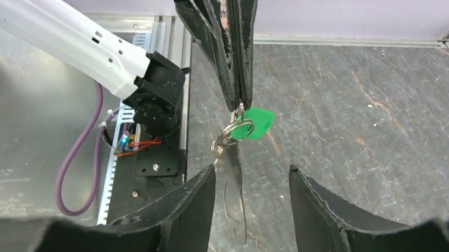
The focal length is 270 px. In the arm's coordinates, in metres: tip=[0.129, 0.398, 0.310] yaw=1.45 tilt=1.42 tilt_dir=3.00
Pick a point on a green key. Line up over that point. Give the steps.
Green key: pixel (260, 115)
Spot straight below the gripper: (232, 249)
Error right in the picture ≈ 0.004 m
Error up in the picture ≈ 0.033 m
Picture right, in the arm's axes = (cos(yaw), sin(yaw)) = (cos(1.45), sin(1.45)) = (0.121, 0.993)
Picture up, in the arm's axes = (-sin(yaw), cos(yaw)) = (-0.993, 0.121)
Move = error right × picture right + error up × picture up = 0.004 × (0.121, 0.993) + 0.033 × (-0.993, 0.121) = (-0.032, 0.008) m
New position = tip + move = (0.129, 0.398) + (-0.032, 0.008) = (0.097, 0.406) m
Length of the move = √((-0.032)² + 0.008²) = 0.033 m
Lined up before the move (within 0.02 m)? 0.033 ≥ 0.02, so no
